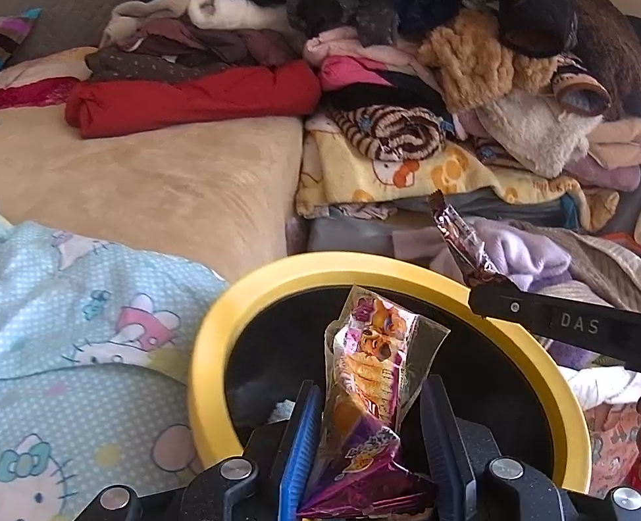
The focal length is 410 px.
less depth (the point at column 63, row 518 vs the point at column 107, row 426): The point at column 63, row 518
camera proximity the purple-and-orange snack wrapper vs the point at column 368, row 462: The point at column 368, row 462
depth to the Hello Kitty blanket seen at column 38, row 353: 24.0 cm
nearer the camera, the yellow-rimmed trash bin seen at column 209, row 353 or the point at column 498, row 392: The yellow-rimmed trash bin seen at column 209, row 353
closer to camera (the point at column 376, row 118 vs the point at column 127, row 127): The point at column 127, row 127
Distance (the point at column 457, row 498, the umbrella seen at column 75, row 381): Not in the image
